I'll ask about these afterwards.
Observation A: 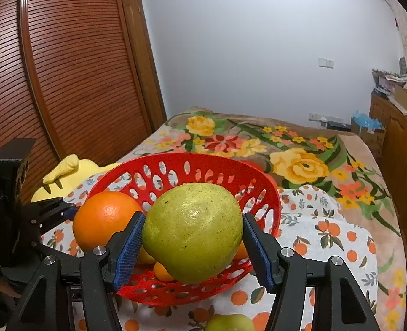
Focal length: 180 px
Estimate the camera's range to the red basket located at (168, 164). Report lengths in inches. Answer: 12.0 inches
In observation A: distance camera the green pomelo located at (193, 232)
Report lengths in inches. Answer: 3.3 inches
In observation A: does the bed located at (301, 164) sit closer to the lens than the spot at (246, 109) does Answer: yes
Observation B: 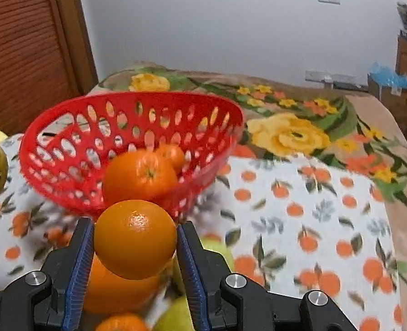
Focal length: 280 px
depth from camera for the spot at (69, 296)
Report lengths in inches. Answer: 2.7 inches
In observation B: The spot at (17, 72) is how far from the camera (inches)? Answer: 36.2 inches
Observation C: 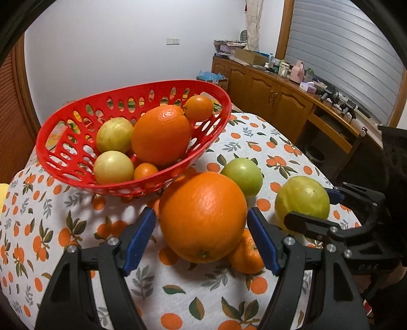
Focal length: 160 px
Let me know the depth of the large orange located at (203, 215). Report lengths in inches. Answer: 3.9 inches
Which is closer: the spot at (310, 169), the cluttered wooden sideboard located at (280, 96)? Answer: the spot at (310, 169)
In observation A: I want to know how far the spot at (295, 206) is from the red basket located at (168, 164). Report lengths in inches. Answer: 16.8 inches
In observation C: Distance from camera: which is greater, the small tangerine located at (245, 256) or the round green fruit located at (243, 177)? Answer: the round green fruit
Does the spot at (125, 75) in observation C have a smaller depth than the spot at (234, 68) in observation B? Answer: yes
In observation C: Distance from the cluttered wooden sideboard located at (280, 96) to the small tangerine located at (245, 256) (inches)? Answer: 55.8 inches
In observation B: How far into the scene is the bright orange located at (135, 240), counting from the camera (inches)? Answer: 4.1 inches
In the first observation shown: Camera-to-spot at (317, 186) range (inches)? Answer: 26.1 inches
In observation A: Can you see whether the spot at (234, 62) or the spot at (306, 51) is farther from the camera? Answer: the spot at (234, 62)
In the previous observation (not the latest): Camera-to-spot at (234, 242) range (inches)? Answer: 11.0 inches
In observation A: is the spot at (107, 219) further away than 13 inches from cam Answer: no
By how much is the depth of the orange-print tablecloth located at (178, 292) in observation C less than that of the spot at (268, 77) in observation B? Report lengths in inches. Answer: 77.9 inches
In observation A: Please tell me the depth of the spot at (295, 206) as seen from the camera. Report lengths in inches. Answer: 20.2 inches
